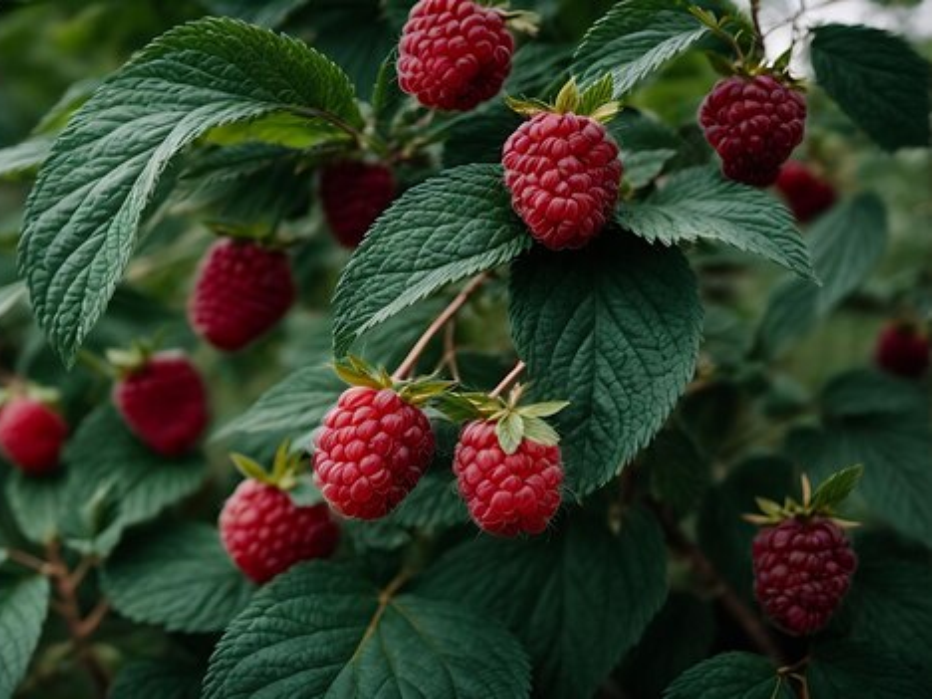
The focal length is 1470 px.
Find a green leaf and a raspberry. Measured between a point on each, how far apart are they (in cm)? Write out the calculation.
Green leaf: at (146, 150), depth ~ 23.6 cm
Raspberry: at (562, 178), depth ~ 22.5 cm
Offset across the image ~ 6.5 cm
Depth offset = 23.6 - 22.5 = 1.1 cm
Distance = sqrt(offset across the image**2 + depth offset**2) = sqrt(6.5**2 + 1.1**2) = 6.6 cm
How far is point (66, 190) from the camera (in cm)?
23.8
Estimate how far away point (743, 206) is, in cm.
23.3
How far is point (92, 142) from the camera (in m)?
0.240
